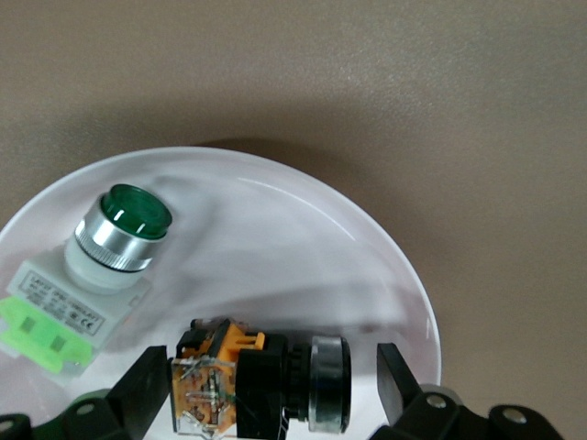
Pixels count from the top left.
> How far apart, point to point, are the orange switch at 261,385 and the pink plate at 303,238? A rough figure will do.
56 millimetres
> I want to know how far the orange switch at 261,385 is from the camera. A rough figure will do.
128 millimetres
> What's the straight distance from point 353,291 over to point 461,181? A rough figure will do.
61 millimetres
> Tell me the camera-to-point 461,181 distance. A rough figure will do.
136 millimetres
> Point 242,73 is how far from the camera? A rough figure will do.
127 millimetres
